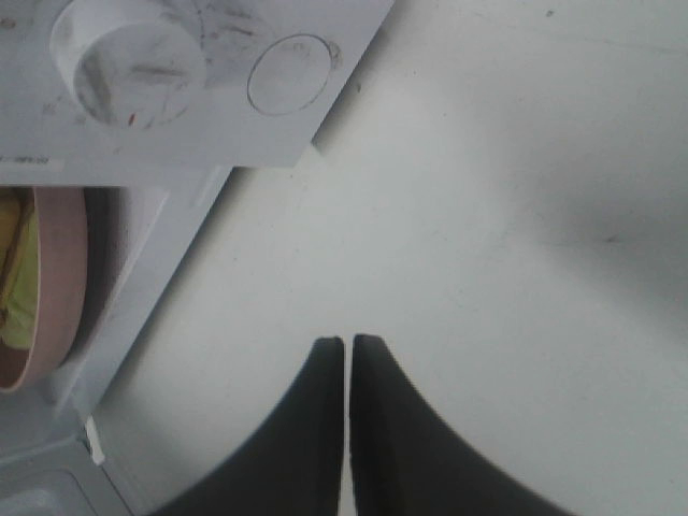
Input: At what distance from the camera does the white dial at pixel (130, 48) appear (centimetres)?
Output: The camera is 13.8 cm from the white dial at pixel (130, 48).
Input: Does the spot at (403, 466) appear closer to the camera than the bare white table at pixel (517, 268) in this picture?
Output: Yes
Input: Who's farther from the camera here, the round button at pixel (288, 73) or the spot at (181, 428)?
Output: It's the spot at (181, 428).
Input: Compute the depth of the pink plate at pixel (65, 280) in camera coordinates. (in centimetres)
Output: The depth is 28.3 cm.
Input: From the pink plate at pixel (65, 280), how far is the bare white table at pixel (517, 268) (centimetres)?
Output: The distance is about 22.7 cm.
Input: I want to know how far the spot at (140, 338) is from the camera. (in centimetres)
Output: 38.9 cm or so.
